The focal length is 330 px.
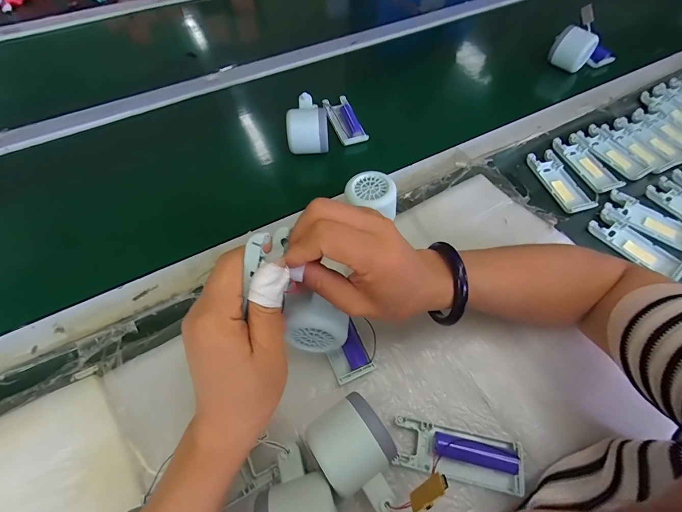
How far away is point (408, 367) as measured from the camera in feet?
1.066

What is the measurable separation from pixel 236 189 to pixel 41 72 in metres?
0.482

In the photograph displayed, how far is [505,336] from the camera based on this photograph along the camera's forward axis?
332 mm

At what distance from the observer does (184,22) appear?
2.837 feet

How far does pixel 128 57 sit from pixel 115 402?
948mm

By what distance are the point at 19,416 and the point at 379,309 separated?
33.5 cm

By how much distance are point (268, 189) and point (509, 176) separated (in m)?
0.528

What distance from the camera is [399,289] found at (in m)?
0.217

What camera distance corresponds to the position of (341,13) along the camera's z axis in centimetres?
91.4

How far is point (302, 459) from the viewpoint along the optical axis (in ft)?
0.862

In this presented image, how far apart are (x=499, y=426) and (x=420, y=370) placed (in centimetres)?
8.0

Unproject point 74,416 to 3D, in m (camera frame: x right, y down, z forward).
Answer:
(-0.235, 0.141, 0.292)

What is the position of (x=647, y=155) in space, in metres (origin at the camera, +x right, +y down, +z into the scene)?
(0.443, -0.146, 0.480)

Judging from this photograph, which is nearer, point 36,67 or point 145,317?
point 145,317

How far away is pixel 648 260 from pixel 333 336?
394 mm

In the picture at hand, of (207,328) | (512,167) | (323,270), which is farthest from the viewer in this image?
(512,167)

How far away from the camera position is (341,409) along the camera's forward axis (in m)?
0.264

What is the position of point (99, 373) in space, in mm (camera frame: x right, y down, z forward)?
(-228, 111, 313)

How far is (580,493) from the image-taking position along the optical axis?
23.8cm

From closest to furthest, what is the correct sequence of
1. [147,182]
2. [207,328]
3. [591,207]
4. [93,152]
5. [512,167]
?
[207,328] < [591,207] < [512,167] < [93,152] < [147,182]

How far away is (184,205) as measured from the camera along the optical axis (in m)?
0.737

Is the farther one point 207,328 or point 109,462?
point 109,462

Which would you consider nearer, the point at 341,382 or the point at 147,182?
the point at 341,382
